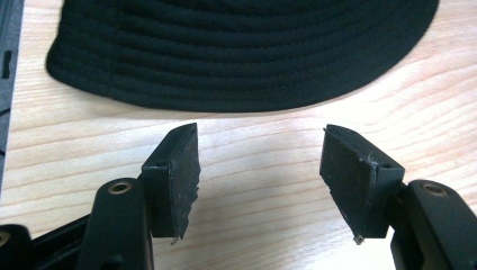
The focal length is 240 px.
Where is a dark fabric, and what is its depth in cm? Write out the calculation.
Position in the image: (203, 55)
Edge pixels: (48, 55), (404, 55)
Size in pixels = 404 − 48 = 356 px
Real size ≈ 20.1 cm
Distance = focal length × real size / size in pixels = 240 × 20.1 / 356 = 13.6 cm
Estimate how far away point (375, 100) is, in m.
0.149
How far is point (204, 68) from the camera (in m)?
0.132
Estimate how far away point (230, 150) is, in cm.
13.3
